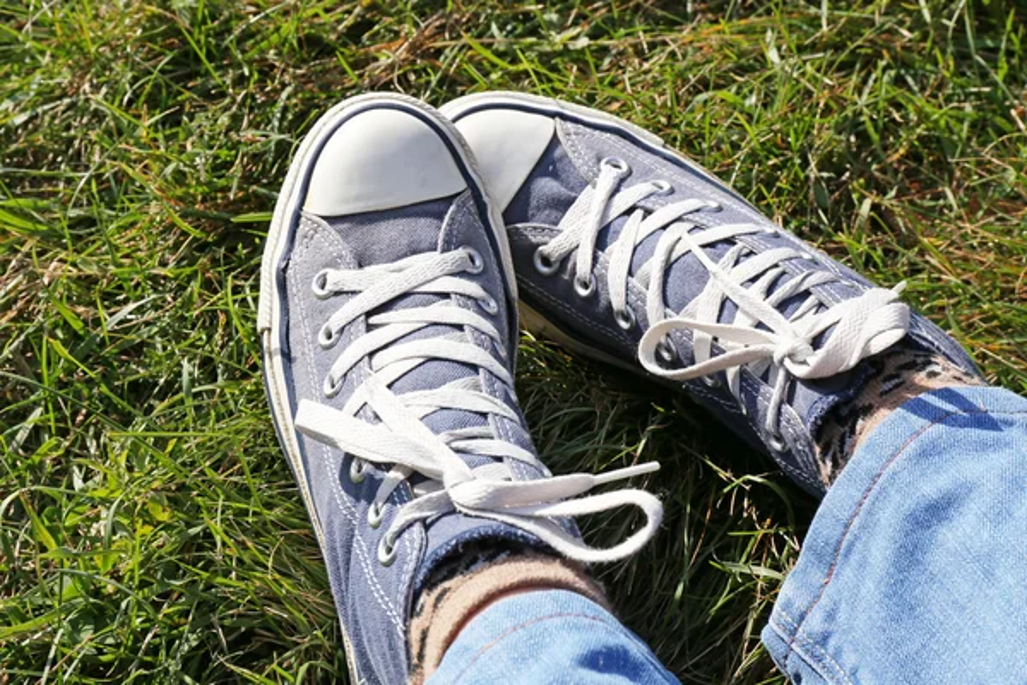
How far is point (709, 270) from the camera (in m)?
0.883
